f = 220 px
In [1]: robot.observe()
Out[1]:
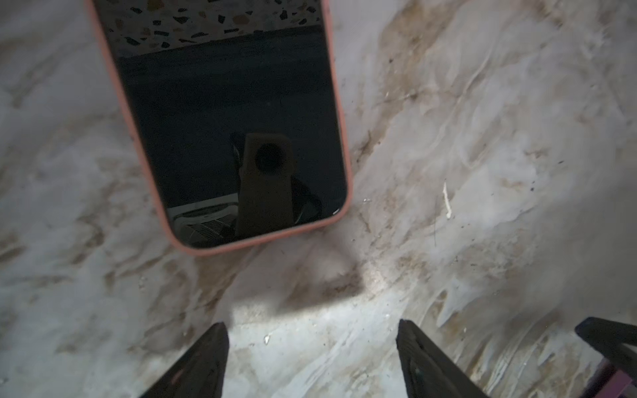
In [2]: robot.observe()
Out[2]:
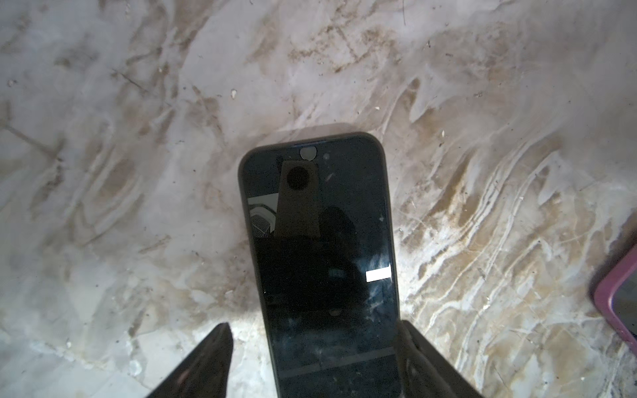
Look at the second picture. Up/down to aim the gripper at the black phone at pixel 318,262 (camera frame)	up
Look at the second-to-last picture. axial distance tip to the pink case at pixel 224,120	2 cm
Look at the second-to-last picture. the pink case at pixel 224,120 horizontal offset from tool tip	left: 3 cm
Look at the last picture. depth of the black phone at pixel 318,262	12 cm
